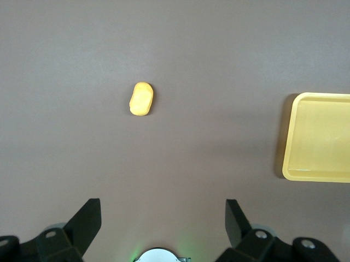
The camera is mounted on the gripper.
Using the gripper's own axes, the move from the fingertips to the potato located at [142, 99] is three inches left, five inches up and sixteen inches forward.
